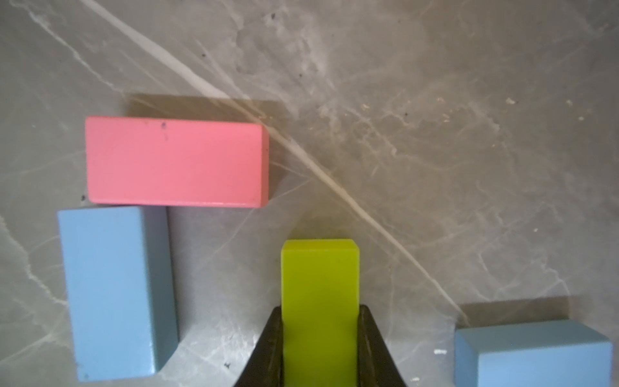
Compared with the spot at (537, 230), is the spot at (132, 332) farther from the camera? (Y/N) N
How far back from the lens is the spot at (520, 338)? 9.7 cm
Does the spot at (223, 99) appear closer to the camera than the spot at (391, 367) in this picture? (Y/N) N
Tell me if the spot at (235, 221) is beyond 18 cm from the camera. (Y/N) N
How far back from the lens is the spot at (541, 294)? 10.7 cm
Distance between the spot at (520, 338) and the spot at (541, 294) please 2.6 cm
